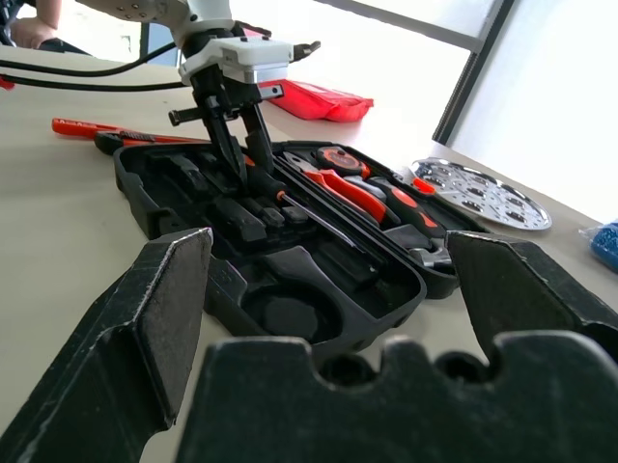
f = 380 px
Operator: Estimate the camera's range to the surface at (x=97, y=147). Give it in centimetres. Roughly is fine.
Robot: That's 36 cm.
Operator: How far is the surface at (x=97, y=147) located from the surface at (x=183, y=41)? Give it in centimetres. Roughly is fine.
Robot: It comes to 13 cm.
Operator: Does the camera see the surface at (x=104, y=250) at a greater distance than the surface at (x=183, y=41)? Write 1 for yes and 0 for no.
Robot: 0
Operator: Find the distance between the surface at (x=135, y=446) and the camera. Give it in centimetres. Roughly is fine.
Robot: Looks like 6 cm.
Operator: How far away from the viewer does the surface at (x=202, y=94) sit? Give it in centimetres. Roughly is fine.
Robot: It's roughly 32 cm from the lens.
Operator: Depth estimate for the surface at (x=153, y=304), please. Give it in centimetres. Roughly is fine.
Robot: I'd say 6 cm.
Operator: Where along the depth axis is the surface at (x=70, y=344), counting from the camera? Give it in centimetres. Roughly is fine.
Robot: 6 cm.
